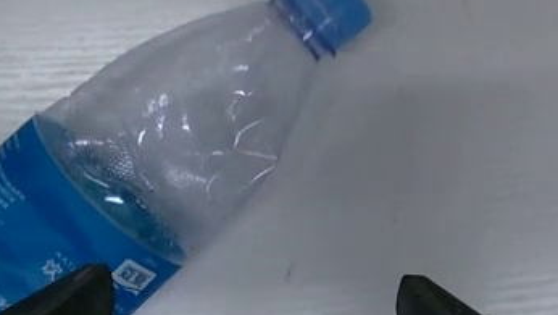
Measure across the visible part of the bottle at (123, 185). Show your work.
Physical size ≈ 7.8 cm
Edge pixels: (51, 107), (189, 256)
Apparent size = sqrt((189 - 51)^2 + (256 - 107)^2) = 203 px
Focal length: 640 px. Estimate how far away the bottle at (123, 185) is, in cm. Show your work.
Distance = focal length * physical size / apparent size = 640 * 7.8 / 203 = 24.6 cm
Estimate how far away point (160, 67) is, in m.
0.22
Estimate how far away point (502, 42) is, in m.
0.25
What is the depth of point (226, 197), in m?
0.26
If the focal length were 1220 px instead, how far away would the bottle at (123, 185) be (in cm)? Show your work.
Distance = focal length * physical size / apparent size = 1220 * 7.8 / 203 = 46.9 cm
